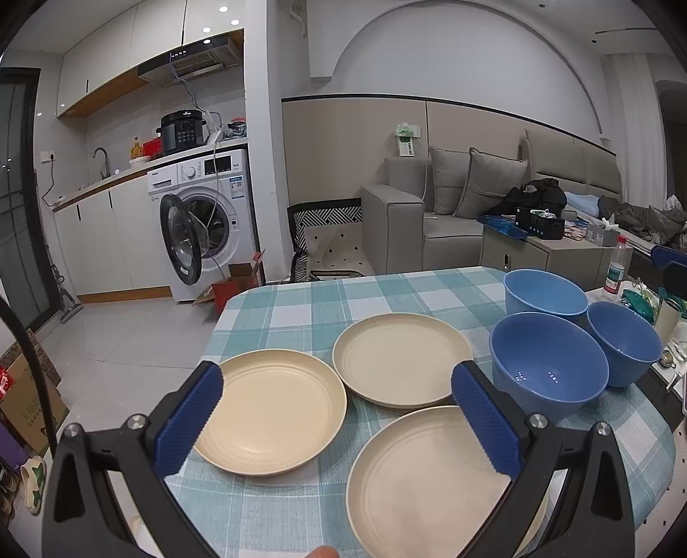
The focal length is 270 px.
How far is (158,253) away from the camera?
1467 mm

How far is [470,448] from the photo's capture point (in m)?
0.226

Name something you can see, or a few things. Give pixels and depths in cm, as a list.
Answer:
- cream plates (269, 414): 29.3 cm
- floor tiles (131, 338): 117.2 cm

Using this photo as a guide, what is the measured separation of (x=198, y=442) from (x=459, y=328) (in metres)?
0.430

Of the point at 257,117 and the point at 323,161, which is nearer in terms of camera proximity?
the point at 257,117

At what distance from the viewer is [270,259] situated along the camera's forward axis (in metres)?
1.513

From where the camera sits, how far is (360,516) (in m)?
0.171

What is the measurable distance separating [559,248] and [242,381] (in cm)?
94.2

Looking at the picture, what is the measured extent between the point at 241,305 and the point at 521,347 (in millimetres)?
526

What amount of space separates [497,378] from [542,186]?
70.04 inches

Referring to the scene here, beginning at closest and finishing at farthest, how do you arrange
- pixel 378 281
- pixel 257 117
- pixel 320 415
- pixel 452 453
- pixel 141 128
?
pixel 452 453 → pixel 320 415 → pixel 378 281 → pixel 257 117 → pixel 141 128

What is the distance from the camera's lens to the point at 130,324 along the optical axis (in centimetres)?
129.9

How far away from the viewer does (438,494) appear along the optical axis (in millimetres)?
187

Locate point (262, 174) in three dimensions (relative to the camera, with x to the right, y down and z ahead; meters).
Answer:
(-0.419, -0.549, 1.311)

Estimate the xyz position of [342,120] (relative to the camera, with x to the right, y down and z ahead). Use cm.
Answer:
(0.0, -111.5, 169.1)

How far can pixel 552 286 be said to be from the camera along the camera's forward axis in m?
0.409

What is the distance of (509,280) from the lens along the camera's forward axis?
422 millimetres

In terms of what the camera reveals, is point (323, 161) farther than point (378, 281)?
Yes
